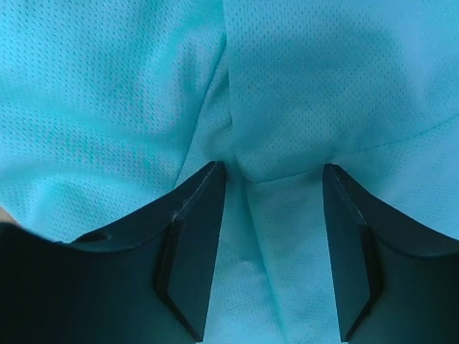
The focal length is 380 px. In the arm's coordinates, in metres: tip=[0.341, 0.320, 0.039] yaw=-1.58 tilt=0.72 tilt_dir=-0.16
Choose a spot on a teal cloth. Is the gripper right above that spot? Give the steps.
Teal cloth: at (355, 12)
Spot straight below the gripper: (271, 173)
Offset right in the image ≈ 0.028 m
Offset up in the image ≈ 0.061 m
Image right, in the arm's axes = (cos(yaw), sin(yaw)) = (cos(-1.58), sin(-1.58)) = (-0.009, -1.000)
Image up, in the arm's axes = (-sin(yaw), cos(yaw)) = (1.000, -0.009)
Move = offset right * image right + offset up * image up = 0.028 * (-0.009, -1.000) + 0.061 * (1.000, -0.009) = (0.061, -0.029) m
Goal = tip + move = (0.341, 0.320) + (0.061, -0.029) = (0.402, 0.291) m
Length of the move = sqrt(0.061^2 + (-0.029)^2) = 0.068 m
Lined up (within 0.02 m)? 0.068 >= 0.02, so no
